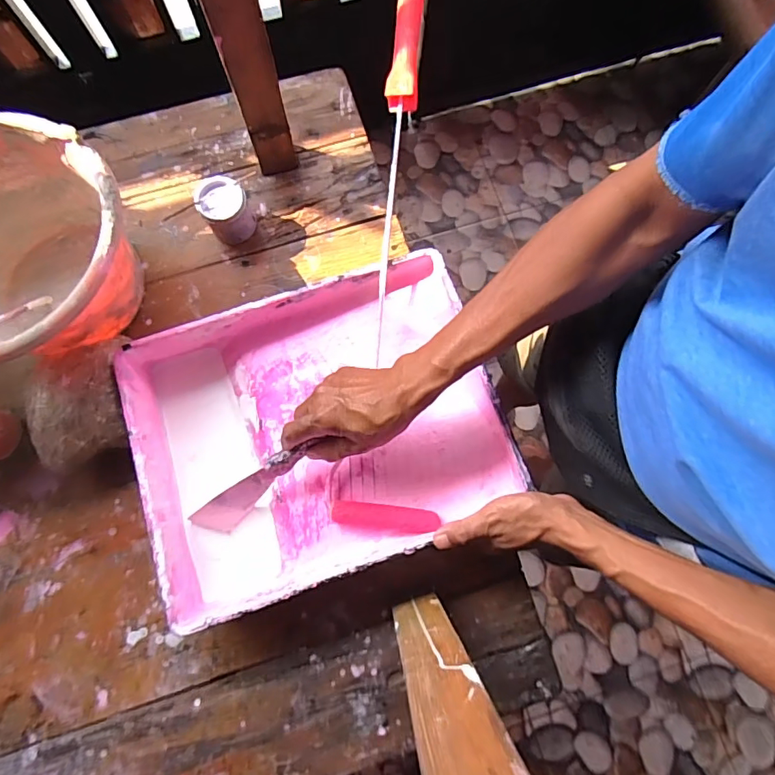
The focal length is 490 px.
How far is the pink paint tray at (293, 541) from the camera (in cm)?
51.1
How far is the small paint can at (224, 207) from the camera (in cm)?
57.5
